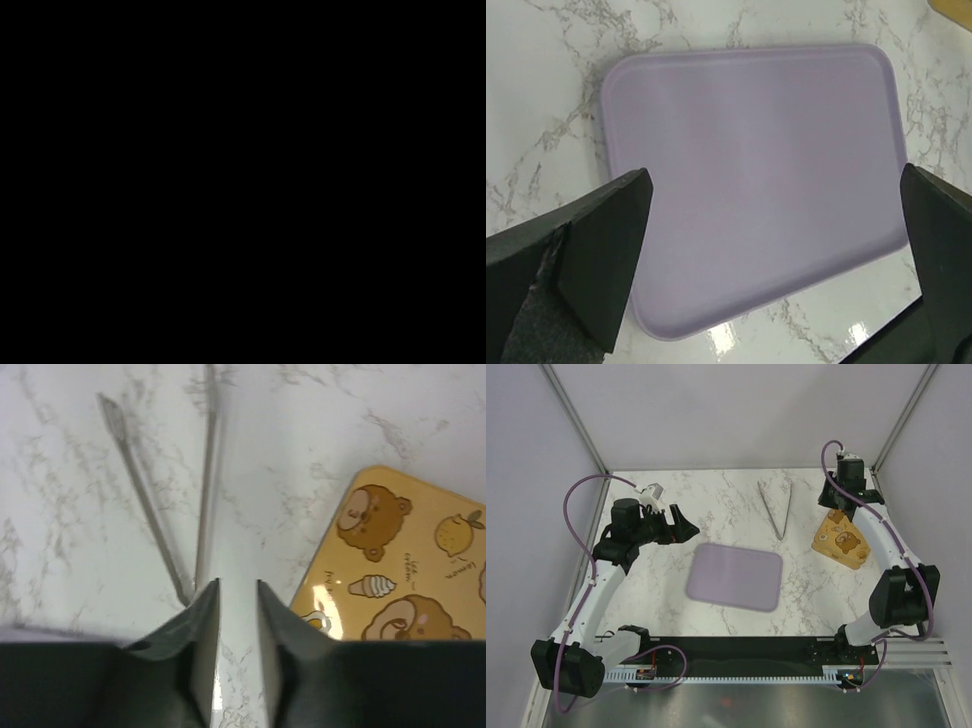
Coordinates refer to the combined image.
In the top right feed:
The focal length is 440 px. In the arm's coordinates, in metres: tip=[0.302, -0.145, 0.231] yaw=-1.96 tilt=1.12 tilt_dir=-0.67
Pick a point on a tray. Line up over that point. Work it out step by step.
Tray: pixel (772, 269)
Spot straight below the gripper: (630, 187)
Error right in the image ≈ 0.127 m
Error up in the image ≈ -0.070 m
Image right, in the arm's axes = (cos(yaw), sin(yaw)) = (cos(-1.96), sin(-1.96)) = (-0.379, -0.925)
Image up, in the arm's axes = (-sin(yaw), cos(yaw)) = (0.925, -0.379)
Move = error right · image right + error up · image up = 0.127 · (-0.379, -0.925) + (-0.070) · (0.925, -0.379) = (-0.113, -0.091) m
Goal = tip + move = (0.302, -0.145) + (-0.113, -0.091) = (0.189, -0.236) m
Length of the move = √((-0.113)² + (-0.091)²) = 0.145 m
Already lined up (within 0.02 m)? 0.145 ≥ 0.02, so no
